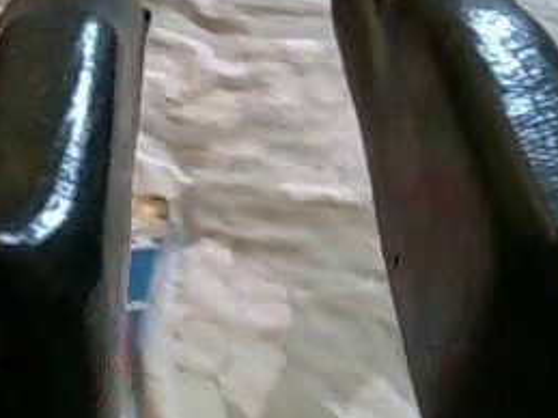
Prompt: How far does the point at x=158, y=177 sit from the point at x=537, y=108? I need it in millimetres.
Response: approx 423 mm

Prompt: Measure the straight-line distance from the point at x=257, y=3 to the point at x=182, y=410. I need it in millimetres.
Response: About 319 mm.

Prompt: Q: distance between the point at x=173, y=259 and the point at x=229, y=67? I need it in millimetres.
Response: Best guess: 161 mm.

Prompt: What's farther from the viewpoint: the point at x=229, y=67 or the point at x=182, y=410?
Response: The point at x=229, y=67 is deeper.

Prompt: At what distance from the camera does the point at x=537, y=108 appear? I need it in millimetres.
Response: Estimated at 68 mm.

